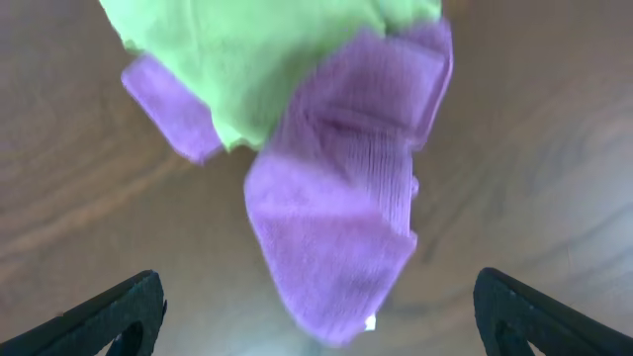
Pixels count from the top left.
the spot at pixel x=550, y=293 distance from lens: 26.4 centimetres.
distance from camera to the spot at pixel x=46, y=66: 30.7 centimetres.
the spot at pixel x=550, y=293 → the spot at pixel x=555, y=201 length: 7.7 centimetres.
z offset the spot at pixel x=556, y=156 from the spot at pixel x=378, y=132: 5.3 centimetres.
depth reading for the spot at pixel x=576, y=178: 27.7 centimetres.
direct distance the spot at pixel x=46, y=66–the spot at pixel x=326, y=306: 34.6 centimetres.
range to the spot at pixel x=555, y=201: 27.5 centimetres.
